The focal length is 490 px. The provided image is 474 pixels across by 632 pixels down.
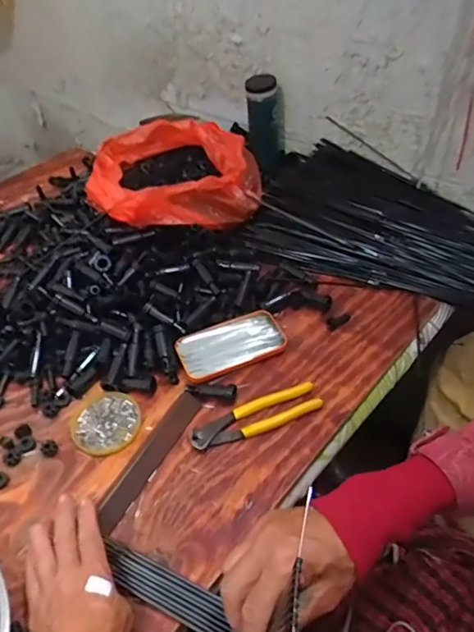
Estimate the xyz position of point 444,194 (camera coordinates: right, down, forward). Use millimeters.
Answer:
(365, -213, 868)

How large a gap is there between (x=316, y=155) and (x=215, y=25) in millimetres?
358

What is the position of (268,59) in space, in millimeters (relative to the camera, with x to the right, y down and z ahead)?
(63, -507, 976)

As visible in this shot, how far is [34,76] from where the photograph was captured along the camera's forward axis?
1.625 metres

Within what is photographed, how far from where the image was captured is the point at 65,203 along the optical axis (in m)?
0.982

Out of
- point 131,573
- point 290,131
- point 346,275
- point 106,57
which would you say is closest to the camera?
point 131,573

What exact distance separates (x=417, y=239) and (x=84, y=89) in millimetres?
1155

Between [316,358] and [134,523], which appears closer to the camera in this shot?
[134,523]

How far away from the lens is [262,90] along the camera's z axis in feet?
3.083

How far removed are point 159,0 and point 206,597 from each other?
1.154 meters

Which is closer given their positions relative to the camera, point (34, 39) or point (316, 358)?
point (316, 358)

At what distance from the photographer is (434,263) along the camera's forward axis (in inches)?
31.05

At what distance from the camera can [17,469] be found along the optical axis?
1.896ft

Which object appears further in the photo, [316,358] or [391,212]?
[391,212]

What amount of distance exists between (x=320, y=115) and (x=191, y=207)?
36.5 cm

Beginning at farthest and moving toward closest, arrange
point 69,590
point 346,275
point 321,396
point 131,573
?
point 346,275, point 321,396, point 131,573, point 69,590

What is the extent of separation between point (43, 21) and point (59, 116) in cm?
31.3

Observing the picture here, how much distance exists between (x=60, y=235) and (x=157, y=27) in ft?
1.985

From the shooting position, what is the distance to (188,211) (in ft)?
2.615

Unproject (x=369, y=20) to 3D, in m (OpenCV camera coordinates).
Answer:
(0.217, -0.484, 0.807)

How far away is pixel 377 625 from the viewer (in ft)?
1.966

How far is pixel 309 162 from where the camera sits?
3.180 feet

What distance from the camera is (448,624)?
556 mm
